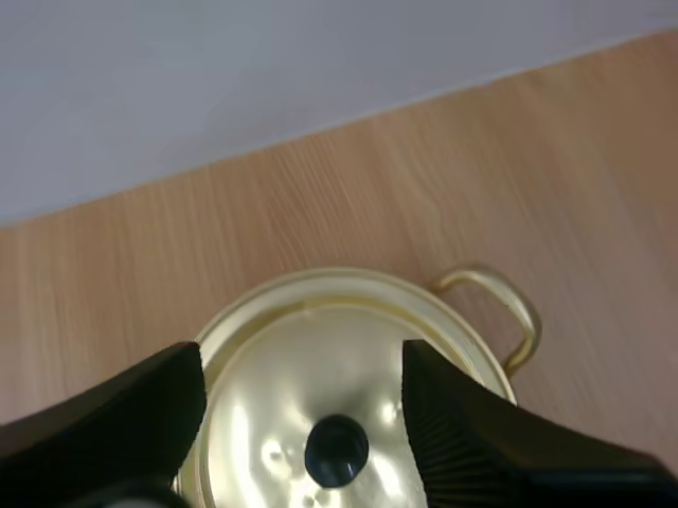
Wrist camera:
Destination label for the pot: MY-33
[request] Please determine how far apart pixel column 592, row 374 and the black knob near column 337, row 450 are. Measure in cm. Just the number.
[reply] 18.3
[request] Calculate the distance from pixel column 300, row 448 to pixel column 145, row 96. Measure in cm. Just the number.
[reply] 20.4
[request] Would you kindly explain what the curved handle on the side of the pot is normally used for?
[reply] It is used for holding and lifting the pot.
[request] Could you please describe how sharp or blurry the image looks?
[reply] The image looks somewhat soft and slightly blurry.
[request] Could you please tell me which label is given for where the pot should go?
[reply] MY-33
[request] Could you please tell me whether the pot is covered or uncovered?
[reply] Covered
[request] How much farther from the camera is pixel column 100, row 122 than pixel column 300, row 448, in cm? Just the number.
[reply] 5.6
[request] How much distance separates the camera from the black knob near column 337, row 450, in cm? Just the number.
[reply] 16.0
